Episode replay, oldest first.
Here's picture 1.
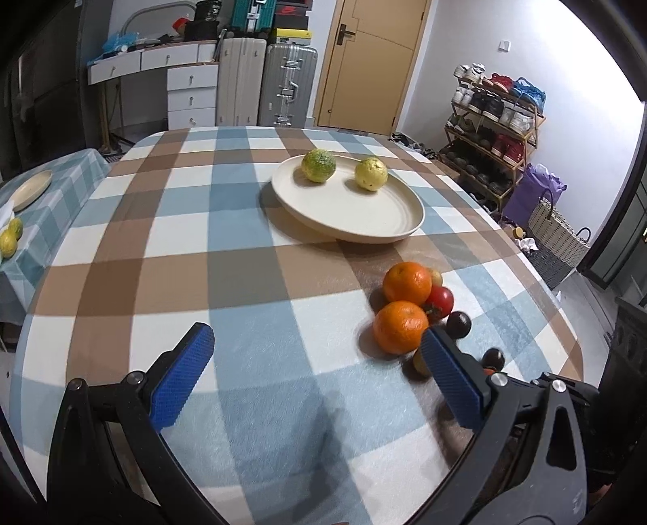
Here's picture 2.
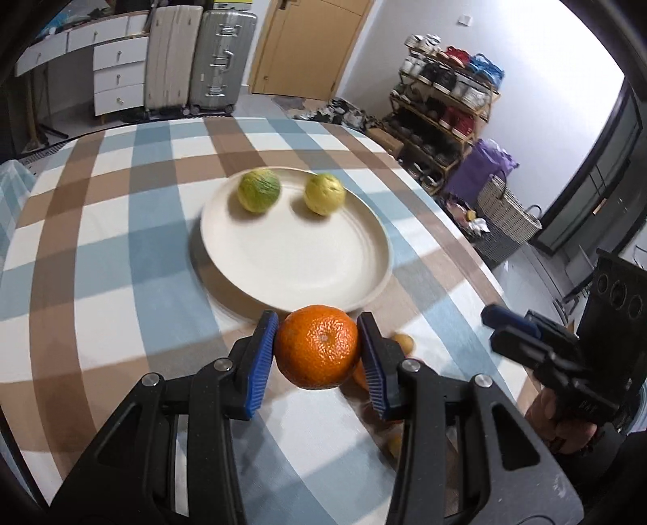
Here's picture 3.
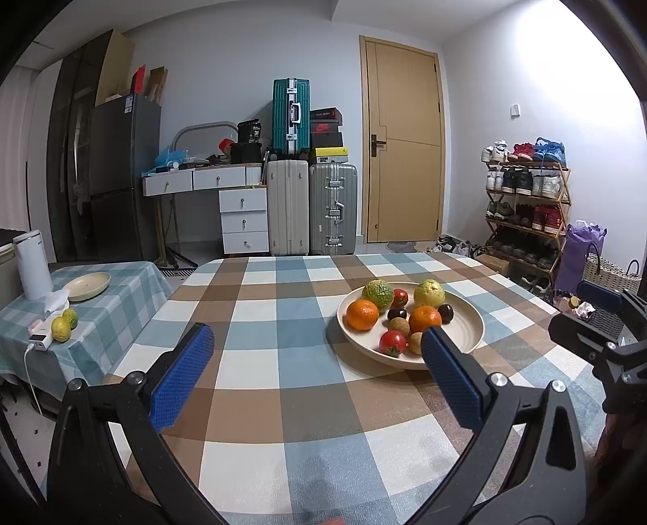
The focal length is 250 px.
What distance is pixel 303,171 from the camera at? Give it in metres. About 1.700 m.
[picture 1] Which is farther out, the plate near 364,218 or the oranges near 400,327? The plate.
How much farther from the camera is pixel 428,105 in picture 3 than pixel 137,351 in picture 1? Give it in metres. 1.995 m.
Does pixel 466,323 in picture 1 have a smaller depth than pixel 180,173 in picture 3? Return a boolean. True
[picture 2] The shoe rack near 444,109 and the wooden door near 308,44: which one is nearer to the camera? The shoe rack.
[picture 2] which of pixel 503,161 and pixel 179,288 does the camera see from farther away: Pixel 503,161.
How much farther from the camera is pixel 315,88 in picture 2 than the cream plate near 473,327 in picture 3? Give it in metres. 1.860 m.
